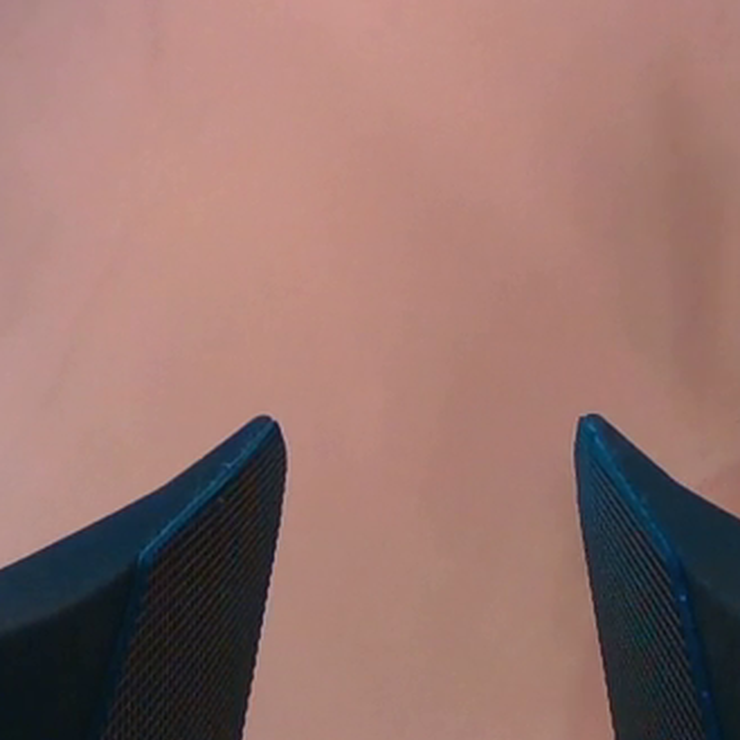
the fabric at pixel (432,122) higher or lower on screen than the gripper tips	higher
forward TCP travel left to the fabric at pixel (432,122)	0.14 meters
